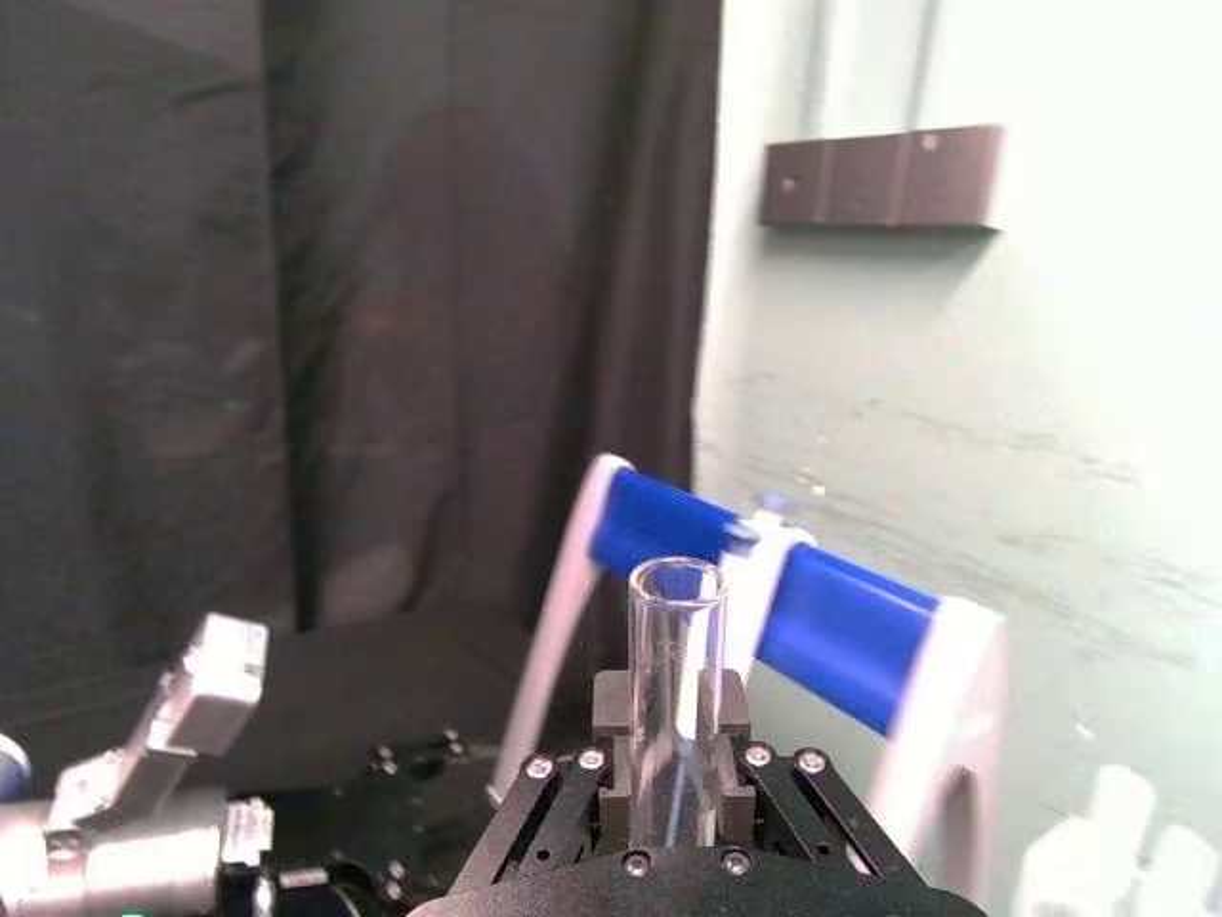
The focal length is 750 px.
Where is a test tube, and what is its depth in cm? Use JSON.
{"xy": [676, 635], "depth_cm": 13.0}
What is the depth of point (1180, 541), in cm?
60.2
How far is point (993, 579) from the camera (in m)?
0.73
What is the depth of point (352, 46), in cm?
67.4
